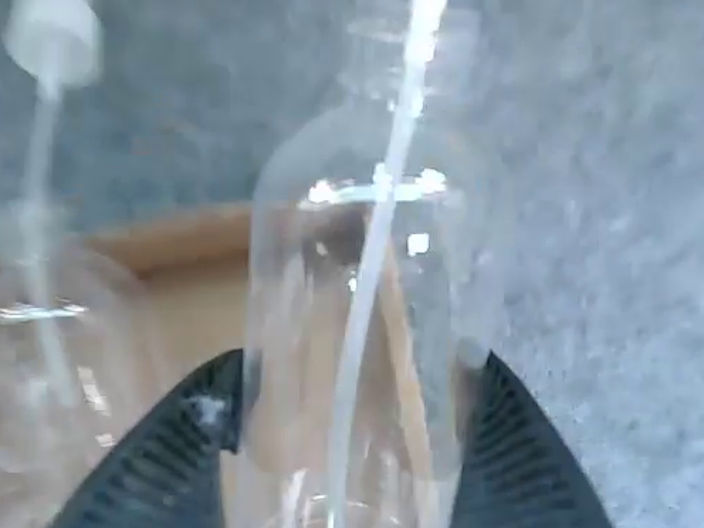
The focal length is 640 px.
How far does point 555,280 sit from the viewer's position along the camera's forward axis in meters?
0.192

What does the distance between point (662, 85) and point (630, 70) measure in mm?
10

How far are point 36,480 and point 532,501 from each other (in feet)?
0.576

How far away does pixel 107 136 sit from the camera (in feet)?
0.717

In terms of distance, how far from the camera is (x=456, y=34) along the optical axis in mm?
200

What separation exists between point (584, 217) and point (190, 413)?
0.447 feet

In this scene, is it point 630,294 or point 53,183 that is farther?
point 53,183

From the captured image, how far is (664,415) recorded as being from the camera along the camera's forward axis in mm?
186

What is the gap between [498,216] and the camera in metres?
0.194

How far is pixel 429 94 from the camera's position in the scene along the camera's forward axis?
198 millimetres

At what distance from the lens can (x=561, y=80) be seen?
0.638 ft

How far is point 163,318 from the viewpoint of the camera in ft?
0.690

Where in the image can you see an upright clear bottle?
[351,260]

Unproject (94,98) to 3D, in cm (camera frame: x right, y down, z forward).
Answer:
(-8.7, -5.6, 22.0)

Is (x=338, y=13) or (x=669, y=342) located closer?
(x=669, y=342)

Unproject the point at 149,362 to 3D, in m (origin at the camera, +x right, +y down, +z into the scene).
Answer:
(-0.065, 0.031, 0.208)

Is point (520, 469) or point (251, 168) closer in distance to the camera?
point (520, 469)

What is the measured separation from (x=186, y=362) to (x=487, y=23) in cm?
14.4
